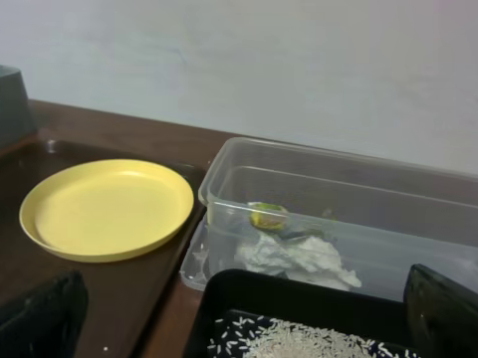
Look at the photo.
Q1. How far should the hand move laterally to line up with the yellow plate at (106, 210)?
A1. 15.8 centimetres to the left

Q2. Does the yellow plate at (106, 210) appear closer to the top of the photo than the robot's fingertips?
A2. Yes

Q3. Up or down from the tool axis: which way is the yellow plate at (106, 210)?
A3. Down

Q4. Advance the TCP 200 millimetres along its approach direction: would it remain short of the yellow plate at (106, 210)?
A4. Yes

